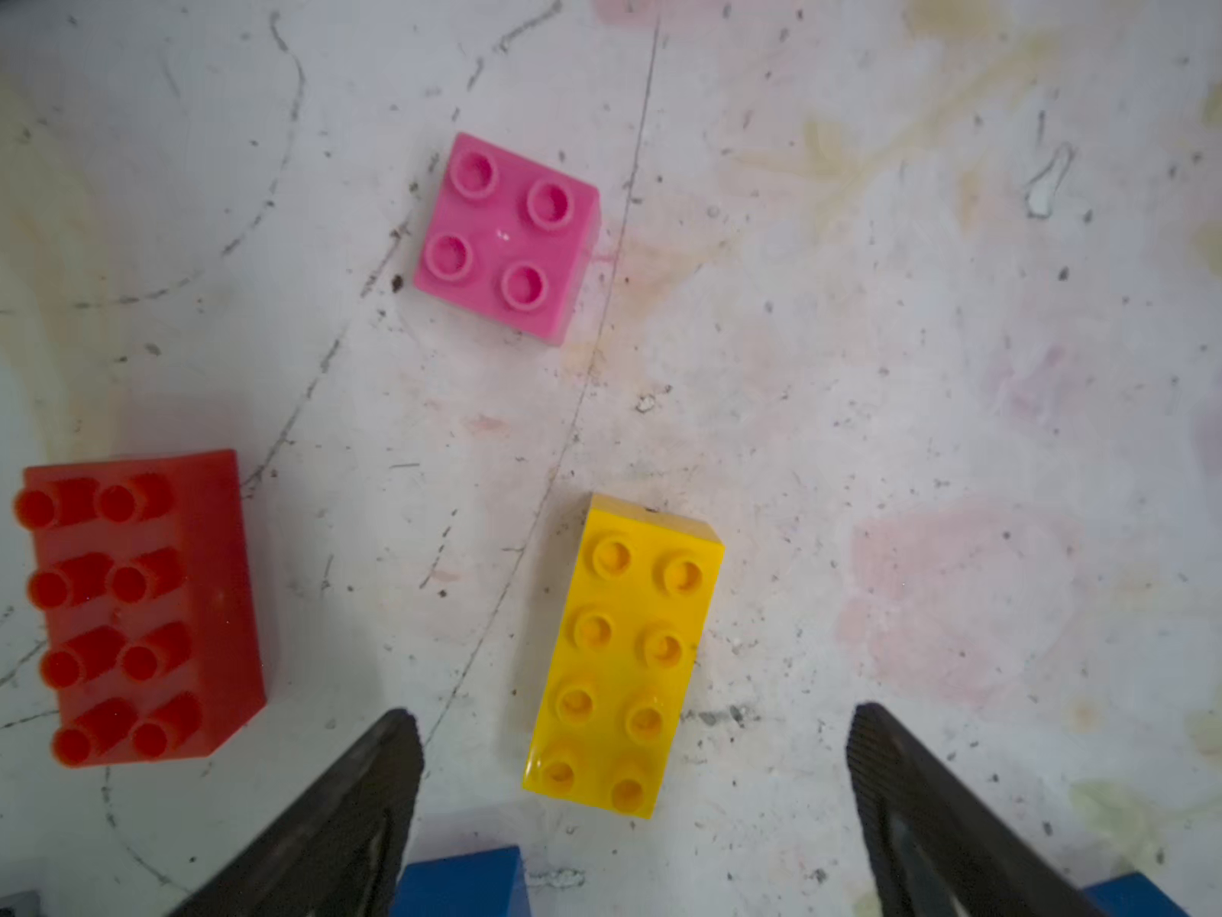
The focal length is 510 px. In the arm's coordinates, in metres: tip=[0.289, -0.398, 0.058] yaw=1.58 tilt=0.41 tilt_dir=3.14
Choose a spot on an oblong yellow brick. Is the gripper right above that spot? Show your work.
Oblong yellow brick: pixel (625, 651)
Where the gripper would land: (635, 675)
Offset right in the picture ≈ -0.002 m
Offset up in the picture ≈ 0.005 m
Picture right, in the arm's axes = (cos(yaw), sin(yaw)) = (cos(1.58), sin(1.58)) = (-0.009, 1.000)
Picture up, in the arm's axes = (-sin(yaw), cos(yaw)) = (-1.000, -0.009)
Move = offset right × picture right + offset up × picture up = -0.002 × (-0.009, 1.000) + 0.005 × (-1.000, -0.009) = (-0.005, -0.002) m
New position = tip + move = (0.289, -0.398) + (-0.005, -0.002) = (0.284, -0.400) m
Distance to move = √((-0.005)² + (-0.002)²) = 0.005 m
Lined up (within 0.02 m)? 0.005 < 0.02, so yes
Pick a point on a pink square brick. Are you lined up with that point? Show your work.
Pink square brick: pixel (508, 238)
Where the gripper would land: (635, 675)
Offset right in the picture ≈ -0.027 m
Offset up in the picture ≈ 0.090 m
Picture right, in the arm's axes = (cos(yaw), sin(yaw)) = (cos(1.58), sin(1.58)) = (-0.009, 1.000)
Picture up, in the arm's axes = (-sin(yaw), cos(yaw)) = (-1.000, -0.009)
Move = offset right × picture right + offset up × picture up = -0.027 × (-0.009, 1.000) + 0.090 × (-1.000, -0.009) = (-0.090, -0.028) m
New position = tip + move = (0.289, -0.398) + (-0.090, -0.028) = (0.199, -0.426) m
Distance to move = √((-0.090)² + (-0.028)²) = 0.094 m
Lined up (within 0.02 m)? 0.094 ≥ 0.02, so no
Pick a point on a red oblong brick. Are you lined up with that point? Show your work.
Red oblong brick: pixel (143, 603)
Where the gripper would land: (635, 675)
Offset right in the picture ≈ -0.105 m
Offset up in the picture ≈ 0.019 m
Picture right, in the arm's axes = (cos(yaw), sin(yaw)) = (cos(1.58), sin(1.58)) = (-0.009, 1.000)
Picture up, in the arm's axes = (-sin(yaw), cos(yaw)) = (-1.000, -0.009)
Move = offset right × picture right + offset up × picture up = -0.105 × (-0.009, 1.000) + 0.019 × (-1.000, -0.009) = (-0.018, -0.105) m
New position = tip + move = (0.289, -0.398) + (-0.018, -0.105) = (0.271, -0.503) m
Distance to move = √((-0.018)² + (-0.105)²) = 0.107 m
Lined up (within 0.02 m)? 0.107 ≥ 0.02, so no
